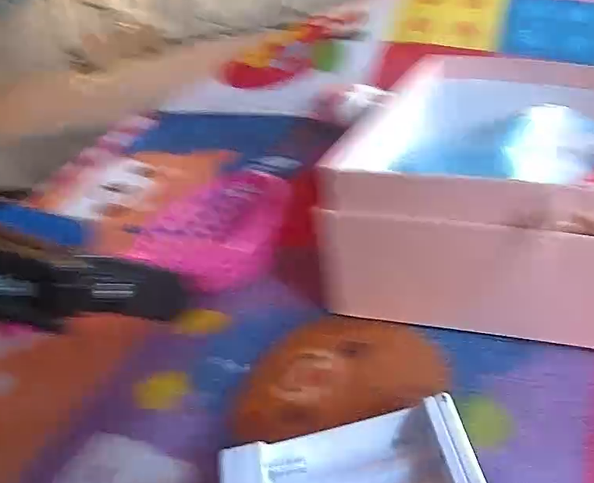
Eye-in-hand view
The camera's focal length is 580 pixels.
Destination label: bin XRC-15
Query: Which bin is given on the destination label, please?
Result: XRC-15
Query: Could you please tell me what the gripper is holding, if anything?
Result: Nothing that can be seen
Query: distance camera the surface at (x=307, y=359)
Result: 22.5 cm
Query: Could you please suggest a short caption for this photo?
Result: Assorted items on a colourful patterned surface
Query: What's the distance from my viewpoint to the pink cardboard box at (x=563, y=280)?
Result: 19.0 cm
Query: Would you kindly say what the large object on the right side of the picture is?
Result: It is an open pink box with a shiny blue item inside.
Query: Which is closest to the camera between the surface at (x=26, y=123) and the surface at (x=374, y=354)?
Result: the surface at (x=374, y=354)
